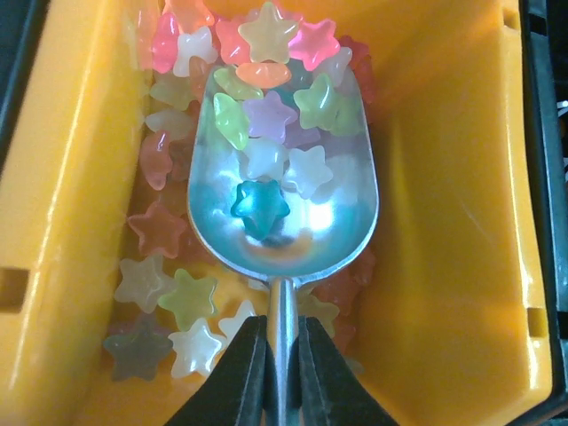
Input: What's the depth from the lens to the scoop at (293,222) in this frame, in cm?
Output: 11.5
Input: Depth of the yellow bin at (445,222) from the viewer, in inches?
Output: 4.1
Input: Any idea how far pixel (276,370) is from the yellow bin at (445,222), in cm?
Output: 6.8
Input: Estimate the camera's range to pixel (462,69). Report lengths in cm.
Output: 10.9
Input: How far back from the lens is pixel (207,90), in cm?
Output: 12.0
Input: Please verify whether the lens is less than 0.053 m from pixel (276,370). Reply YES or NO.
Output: NO
